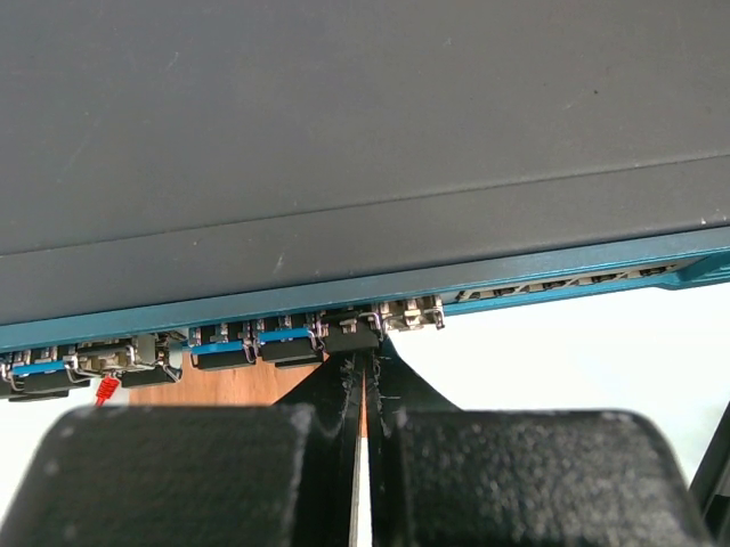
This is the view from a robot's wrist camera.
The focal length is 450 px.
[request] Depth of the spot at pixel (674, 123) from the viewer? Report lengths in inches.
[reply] 3.9 in
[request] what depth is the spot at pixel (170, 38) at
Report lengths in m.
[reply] 0.112 m
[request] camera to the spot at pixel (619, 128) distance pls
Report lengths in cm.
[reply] 9.9 cm
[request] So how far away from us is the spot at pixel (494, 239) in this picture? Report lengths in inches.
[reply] 3.7 in
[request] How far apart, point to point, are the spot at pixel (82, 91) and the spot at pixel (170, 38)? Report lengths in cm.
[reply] 2.5 cm
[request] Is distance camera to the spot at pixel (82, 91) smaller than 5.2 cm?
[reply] no
